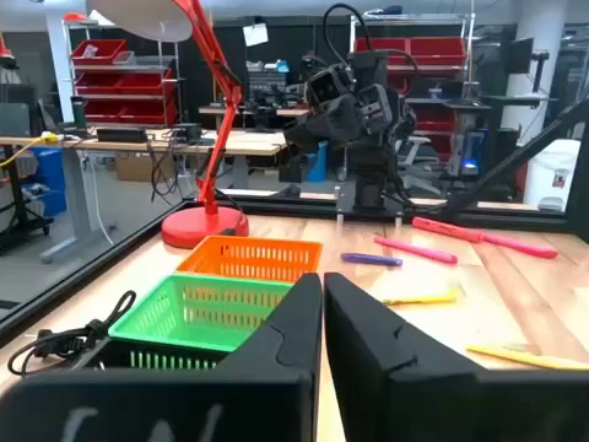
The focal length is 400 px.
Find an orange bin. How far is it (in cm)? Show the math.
Location: (233, 257)
Edges: (191, 253), (317, 263)
Size in the image = √((317 − 191)² + (263 − 253)²) = 126 px
Physical size ≈ 15.5 cm
Distance from the camera = focal length × physical size ÷ size in the image = 400 × 15.5 ÷ 126 = 49.2 cm
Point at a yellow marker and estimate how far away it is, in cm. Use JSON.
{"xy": [542, 361], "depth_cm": 37.0}
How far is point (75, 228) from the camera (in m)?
2.773
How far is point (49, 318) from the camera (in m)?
0.438
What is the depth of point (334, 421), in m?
0.311
